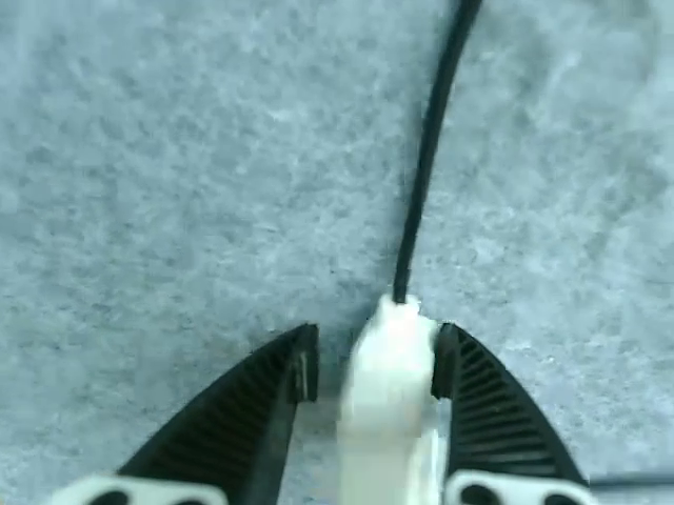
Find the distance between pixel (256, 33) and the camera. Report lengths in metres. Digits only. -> 0.080
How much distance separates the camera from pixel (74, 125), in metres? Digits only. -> 0.089
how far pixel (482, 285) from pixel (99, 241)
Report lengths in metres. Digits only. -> 0.088
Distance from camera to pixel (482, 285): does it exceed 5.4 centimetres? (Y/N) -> Y.
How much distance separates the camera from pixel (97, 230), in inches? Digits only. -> 4.0
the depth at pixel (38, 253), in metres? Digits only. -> 0.105
